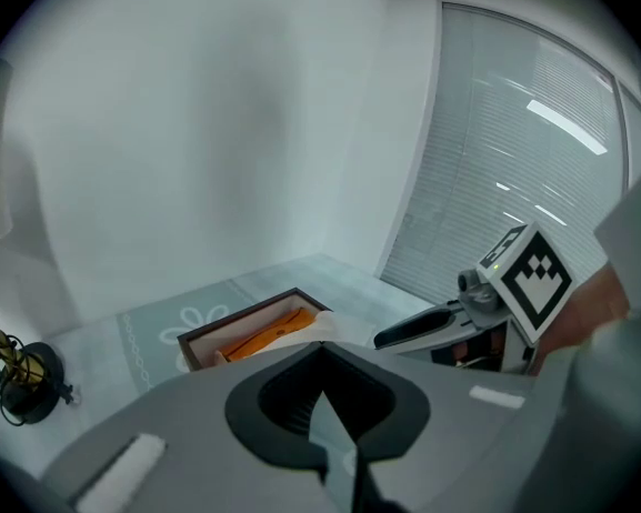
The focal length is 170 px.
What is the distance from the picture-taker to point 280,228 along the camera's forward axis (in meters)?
0.517

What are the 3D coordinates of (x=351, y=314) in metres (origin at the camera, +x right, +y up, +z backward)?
(0.081, -0.152, -0.416)

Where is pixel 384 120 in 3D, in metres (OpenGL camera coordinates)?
(0.260, 0.568, -0.562)

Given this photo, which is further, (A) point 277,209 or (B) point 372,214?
(B) point 372,214

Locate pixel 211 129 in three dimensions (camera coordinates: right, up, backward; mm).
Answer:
(-204, 239, -241)

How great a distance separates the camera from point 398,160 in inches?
22.65

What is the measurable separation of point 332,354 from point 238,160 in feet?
1.303

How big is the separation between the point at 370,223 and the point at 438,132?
46.6cm

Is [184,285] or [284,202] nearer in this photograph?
[184,285]

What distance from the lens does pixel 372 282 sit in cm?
63.7

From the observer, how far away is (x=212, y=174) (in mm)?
286

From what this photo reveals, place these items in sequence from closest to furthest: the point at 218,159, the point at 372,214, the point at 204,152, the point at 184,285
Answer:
the point at 204,152
the point at 218,159
the point at 184,285
the point at 372,214

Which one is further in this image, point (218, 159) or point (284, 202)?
point (284, 202)

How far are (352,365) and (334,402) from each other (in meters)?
0.038

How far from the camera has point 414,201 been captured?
58.2 cm

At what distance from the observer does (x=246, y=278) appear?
0.441 m

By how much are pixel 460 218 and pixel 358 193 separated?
41.6 cm

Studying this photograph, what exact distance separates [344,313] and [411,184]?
53.9 cm

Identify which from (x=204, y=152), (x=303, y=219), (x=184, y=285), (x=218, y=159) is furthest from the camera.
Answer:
(x=303, y=219)

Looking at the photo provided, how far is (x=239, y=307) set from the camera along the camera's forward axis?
336 mm

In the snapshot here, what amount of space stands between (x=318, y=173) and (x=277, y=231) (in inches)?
10.01

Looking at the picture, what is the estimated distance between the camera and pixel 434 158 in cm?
51.3

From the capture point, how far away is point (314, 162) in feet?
1.724
